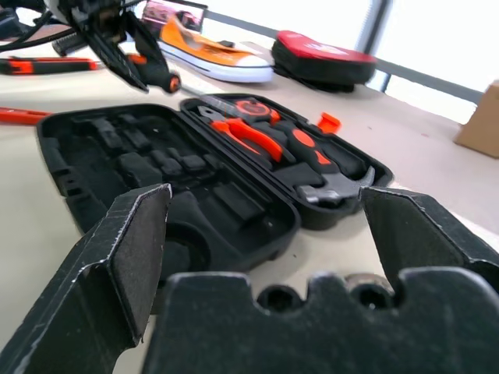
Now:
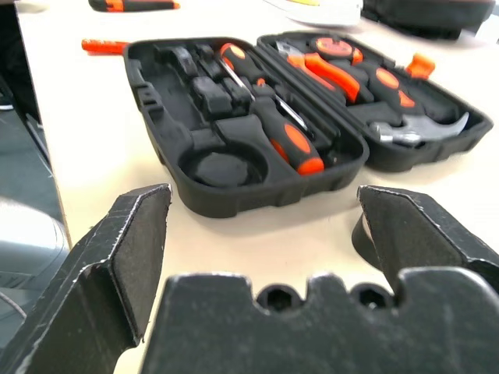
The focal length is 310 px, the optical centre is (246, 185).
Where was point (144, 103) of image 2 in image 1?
[69, 193]
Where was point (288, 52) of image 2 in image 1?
[211, 117]
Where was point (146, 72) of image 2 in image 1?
[65, 148]
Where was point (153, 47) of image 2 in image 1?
[71, 120]
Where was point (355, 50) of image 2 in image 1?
[272, 111]
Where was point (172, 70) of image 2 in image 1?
[93, 142]
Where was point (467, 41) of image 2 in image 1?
[361, 92]
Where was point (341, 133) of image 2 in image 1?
[272, 200]
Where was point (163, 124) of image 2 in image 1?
[91, 213]
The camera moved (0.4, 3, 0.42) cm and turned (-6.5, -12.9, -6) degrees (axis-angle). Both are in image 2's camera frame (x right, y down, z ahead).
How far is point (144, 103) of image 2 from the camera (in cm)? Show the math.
Match in image 1: (69, 193)
Lens distortion: small
With the camera's turn undone = (69, 193) rotated by (6.5, 12.9, 6) degrees = (153, 145)
Disparity in y = 145 − 103 = 42 px
Pixels from centre = 145 − 185 = -40 px
Depth = (focal length × move down − pixels from centre × move ahead) ÷ disparity = (310 × 3 − (-40) × 0.42) ÷ 42 = (930 − (-16.8)) ÷ 42 = 946.8 ÷ 42 = 22.5 cm
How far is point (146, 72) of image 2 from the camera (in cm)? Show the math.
Match in image 1: (65, 148)
Lens distortion: small
With the camera's turn undone = (65, 148) rotated by (6.5, 12.9, 6) degrees = (152, 103)
Disparity in y = 103 − 72 = 31 px
Pixels from centre = 103 − 185 = -82 px
Depth = (focal length × move down − pixels from centre × move ahead) ÷ disparity = (310 × 3 − (-82) × 0.42) ÷ 31 = (930 − (-34.44)) ÷ 31 = 964.44 ÷ 31 = 31.1 cm
